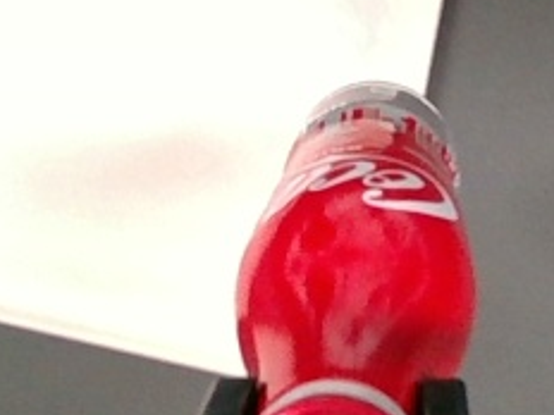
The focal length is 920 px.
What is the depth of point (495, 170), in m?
0.485
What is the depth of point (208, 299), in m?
0.505
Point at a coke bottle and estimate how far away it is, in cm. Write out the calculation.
Position in the image: (352, 292)
Edges: (242, 355), (462, 361)
Apparent size = sqrt((462 - 242)**2 + (361 - 355)**2) = 220 px
True size ~ 4.3 cm
Distance from the camera = focal length * true size / apparent size = 920 * 4.3 / 220 = 18.0 cm
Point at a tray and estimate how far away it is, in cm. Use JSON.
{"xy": [37, 91], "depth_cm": 50.3}
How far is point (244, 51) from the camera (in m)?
0.490
